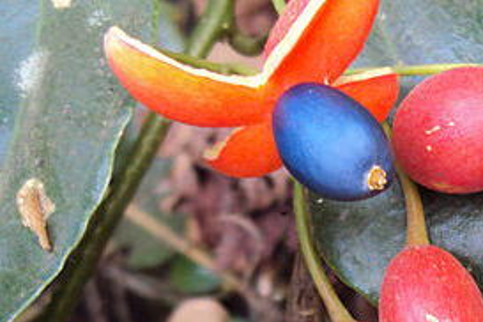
If I'm looking through this camera, how far away is the curled orange husk at pixel x=285, y=61 (inches)? No need to be exact. Write numbers in words.
Six inches
teleop here, will the blue fruit fit between the pads at 0.9 inches open? Yes or no?
Yes
